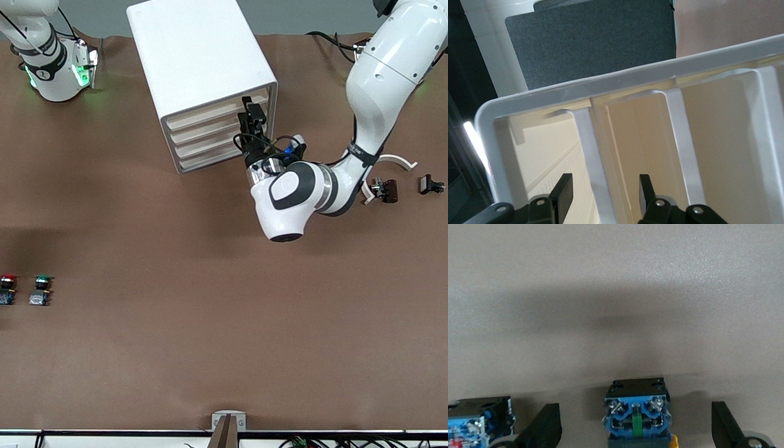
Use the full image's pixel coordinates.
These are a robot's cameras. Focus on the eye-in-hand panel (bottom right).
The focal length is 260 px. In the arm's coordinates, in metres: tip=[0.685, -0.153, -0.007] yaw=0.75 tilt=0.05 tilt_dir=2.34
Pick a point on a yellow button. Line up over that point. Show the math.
Yellow button: at (674, 446)
Spot straight below the gripper: (636, 406)
Gap right in the picture: about 0.022 m
Gap up in the picture: about -0.015 m
Picture right, in the arm's axes = (cos(yaw), sin(yaw)) = (cos(0.75), sin(0.75)) = (0.732, 0.682)
Picture up, in the arm's axes = (-sin(yaw), cos(yaw)) = (-0.682, 0.732)
Move = gap right * picture right + gap up * picture up = 0.022 * (0.732, 0.682) + (-0.015) * (-0.682, 0.732) = (0.026, 0.004) m
Goal = tip + move = (0.685, -0.153) + (0.026, 0.004) = (0.711, -0.149) m
Distance to move = sqrt(0.026^2 + 0.004^2) = 0.026 m
Lined up before the move (within 0.02 m)? 0.026 >= 0.02, so no
